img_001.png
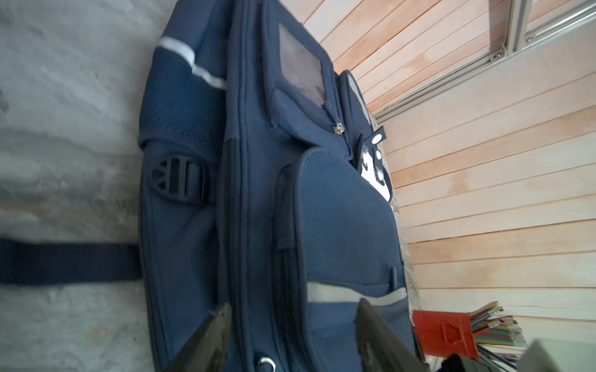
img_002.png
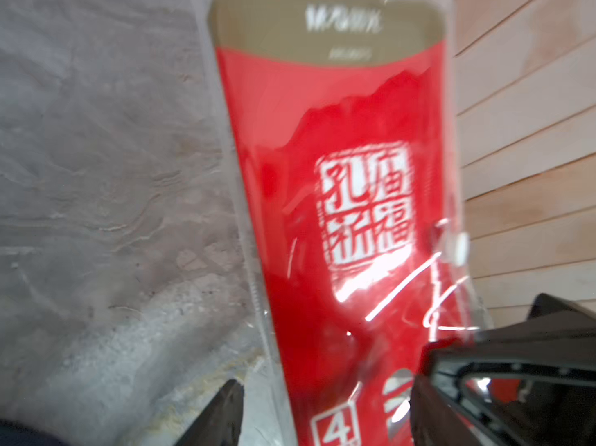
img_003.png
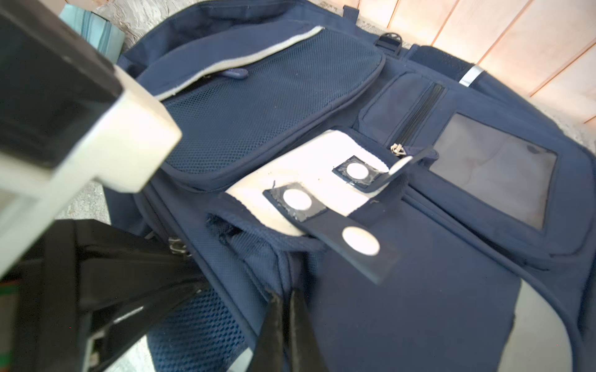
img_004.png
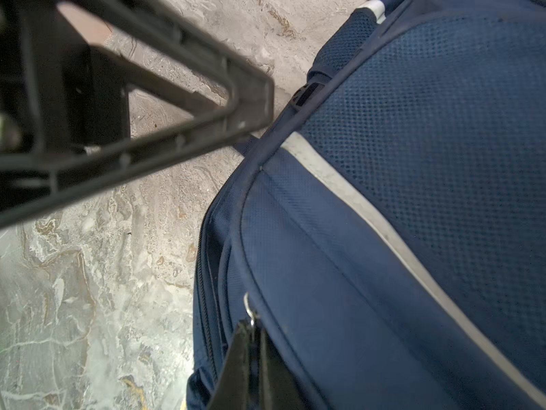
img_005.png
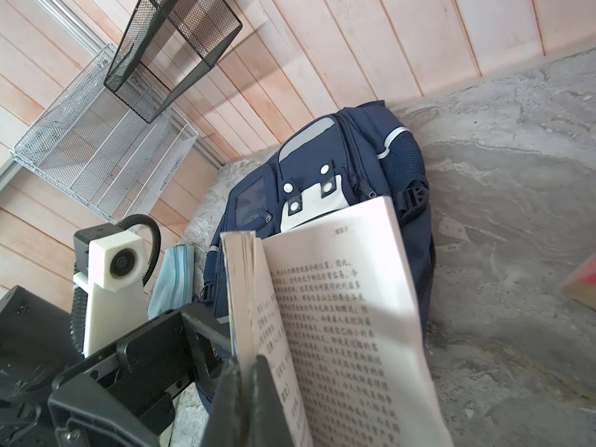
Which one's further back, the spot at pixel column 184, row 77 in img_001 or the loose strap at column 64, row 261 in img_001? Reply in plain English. The spot at pixel column 184, row 77 in img_001, by depth.
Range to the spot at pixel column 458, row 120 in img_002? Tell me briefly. The depth is 0.39 m.
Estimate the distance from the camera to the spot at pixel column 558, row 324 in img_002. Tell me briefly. Close to 0.11 m.
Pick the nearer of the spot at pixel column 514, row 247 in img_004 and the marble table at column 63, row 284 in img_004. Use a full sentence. The spot at pixel column 514, row 247 in img_004 is the nearer one.
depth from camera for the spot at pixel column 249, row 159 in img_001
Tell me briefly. 0.14 m or so.
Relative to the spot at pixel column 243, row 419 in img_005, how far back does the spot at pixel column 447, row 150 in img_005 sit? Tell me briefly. Estimated 0.33 m.
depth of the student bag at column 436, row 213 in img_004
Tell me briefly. 0.08 m, roughly.
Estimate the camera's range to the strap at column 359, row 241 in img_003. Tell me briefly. Maybe 0.09 m.
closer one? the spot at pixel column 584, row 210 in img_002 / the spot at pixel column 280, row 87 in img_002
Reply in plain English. Should be the spot at pixel column 280, row 87 in img_002.
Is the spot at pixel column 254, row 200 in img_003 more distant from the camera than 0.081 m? yes
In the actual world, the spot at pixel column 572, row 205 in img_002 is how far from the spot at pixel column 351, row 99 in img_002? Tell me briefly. 0.44 m
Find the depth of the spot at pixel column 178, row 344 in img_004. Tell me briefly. Approximately 0.19 m.
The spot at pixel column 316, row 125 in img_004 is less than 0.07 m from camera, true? no
